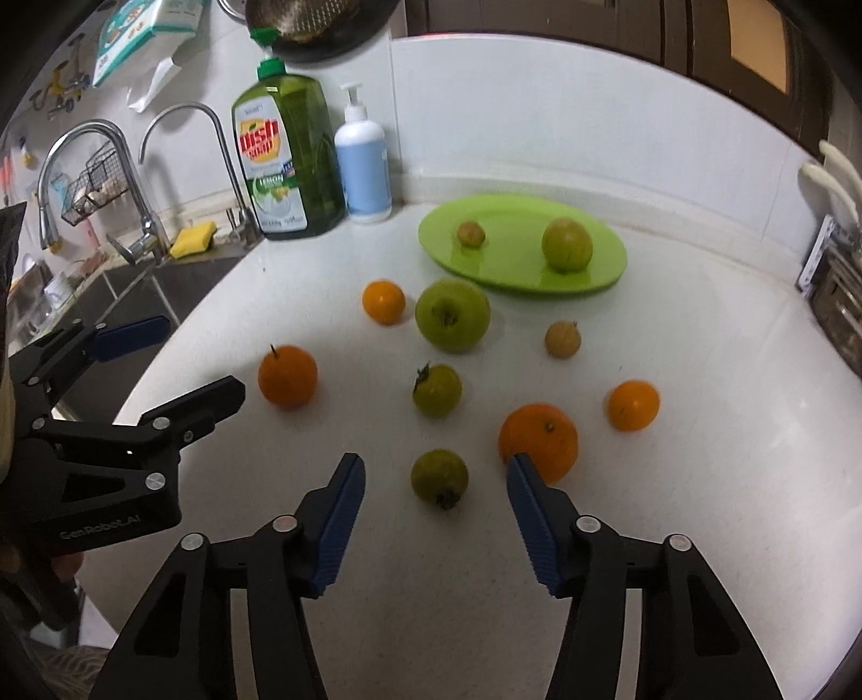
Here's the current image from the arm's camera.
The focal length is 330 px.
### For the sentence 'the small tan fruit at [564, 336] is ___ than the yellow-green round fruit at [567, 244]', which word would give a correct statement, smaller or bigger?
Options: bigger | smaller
smaller

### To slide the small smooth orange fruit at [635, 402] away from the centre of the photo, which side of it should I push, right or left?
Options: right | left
left

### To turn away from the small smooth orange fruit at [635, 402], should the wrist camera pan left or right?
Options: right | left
left

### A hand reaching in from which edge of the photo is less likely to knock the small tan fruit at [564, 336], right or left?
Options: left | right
left

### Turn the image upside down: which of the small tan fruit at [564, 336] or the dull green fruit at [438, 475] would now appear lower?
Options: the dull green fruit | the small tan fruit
the small tan fruit

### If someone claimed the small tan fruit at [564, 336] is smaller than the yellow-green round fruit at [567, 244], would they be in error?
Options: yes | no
no

